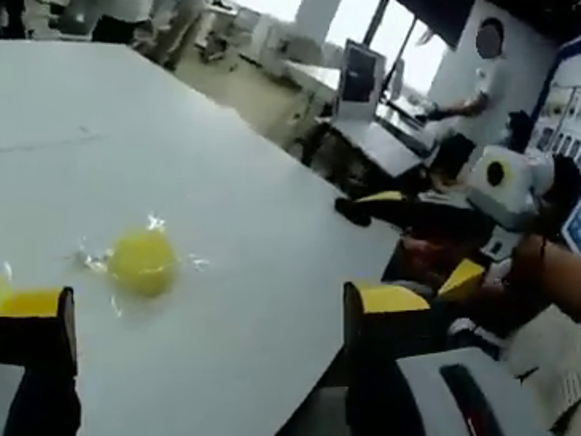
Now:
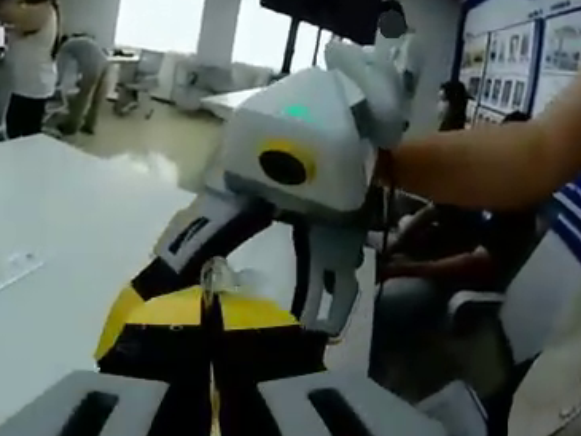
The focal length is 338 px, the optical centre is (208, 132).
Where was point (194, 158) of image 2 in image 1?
[265, 115]
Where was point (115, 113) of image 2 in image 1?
[200, 59]
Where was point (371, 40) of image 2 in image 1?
[455, 43]
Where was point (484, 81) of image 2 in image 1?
[556, 135]
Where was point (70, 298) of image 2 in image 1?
[107, 170]
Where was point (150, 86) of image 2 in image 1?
[241, 42]
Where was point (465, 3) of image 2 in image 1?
[561, 52]
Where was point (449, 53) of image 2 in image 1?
[533, 95]
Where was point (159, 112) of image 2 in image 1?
[244, 69]
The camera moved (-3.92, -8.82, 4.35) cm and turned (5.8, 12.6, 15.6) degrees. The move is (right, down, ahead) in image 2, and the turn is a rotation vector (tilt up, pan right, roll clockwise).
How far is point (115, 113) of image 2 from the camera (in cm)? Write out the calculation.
Same point in image 1: (200, 59)
Lens distortion: small
Without the rotation = (200, 59) rotated by (-5.8, -12.6, -15.6) degrees = (110, 107)
Shift in y = 107 - 113 = -6 px, too small to triangulate
Depth by eye ≈ 468.7 cm
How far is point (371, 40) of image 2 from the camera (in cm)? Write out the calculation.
Same point in image 1: (455, 43)
Lens distortion: too large to triangulate
Depth by eye ≈ 108.3 cm
